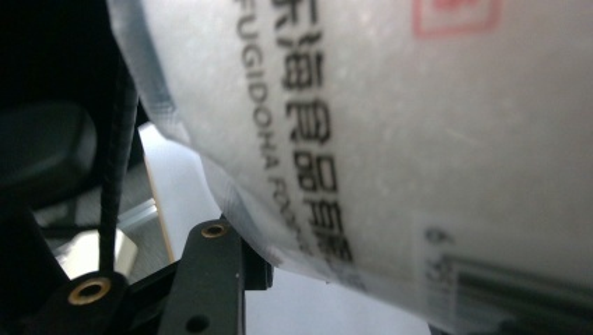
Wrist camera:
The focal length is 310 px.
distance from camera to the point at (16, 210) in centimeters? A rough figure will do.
15
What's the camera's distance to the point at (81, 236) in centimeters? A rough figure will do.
109
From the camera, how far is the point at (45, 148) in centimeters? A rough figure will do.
17
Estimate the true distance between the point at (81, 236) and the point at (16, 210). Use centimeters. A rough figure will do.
114
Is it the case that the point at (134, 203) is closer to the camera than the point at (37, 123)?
no
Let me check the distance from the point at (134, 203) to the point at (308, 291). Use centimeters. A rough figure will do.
125
